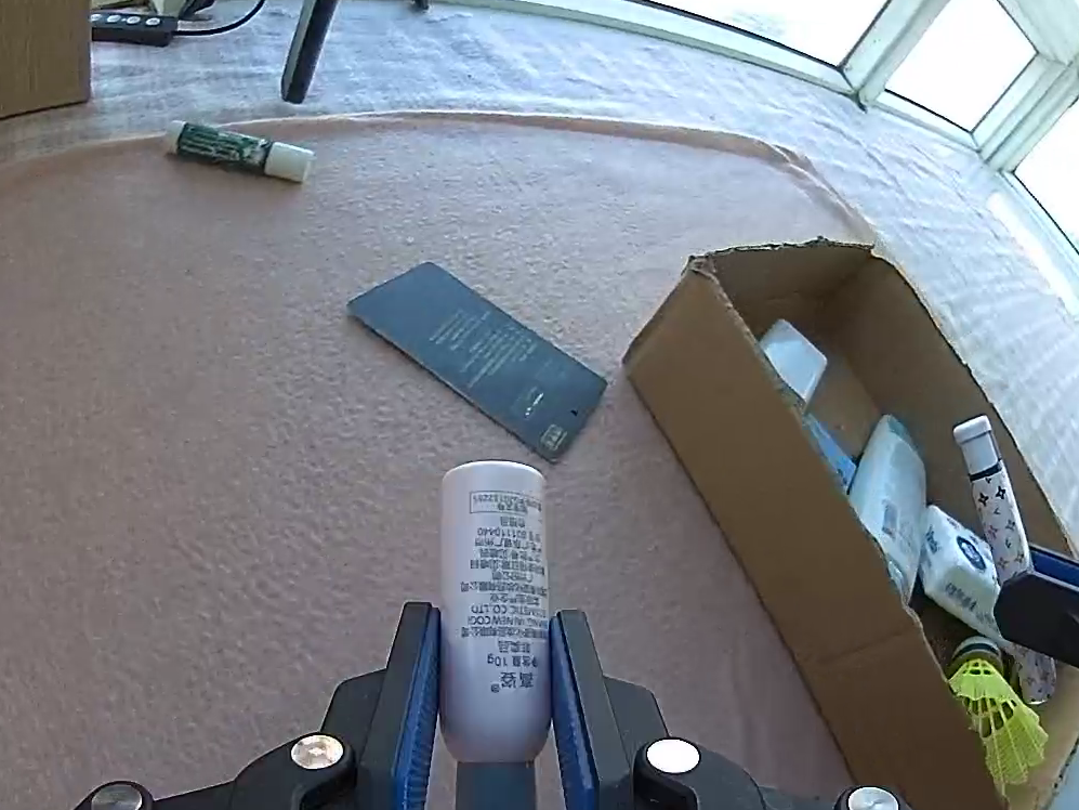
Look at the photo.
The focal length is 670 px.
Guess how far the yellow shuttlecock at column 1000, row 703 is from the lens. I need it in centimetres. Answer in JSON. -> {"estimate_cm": 18.4}
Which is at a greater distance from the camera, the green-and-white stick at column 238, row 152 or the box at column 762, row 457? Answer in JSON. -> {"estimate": "green-and-white stick"}
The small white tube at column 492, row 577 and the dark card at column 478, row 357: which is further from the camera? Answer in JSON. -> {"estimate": "dark card"}
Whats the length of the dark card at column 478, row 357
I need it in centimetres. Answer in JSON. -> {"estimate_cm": 9.9}
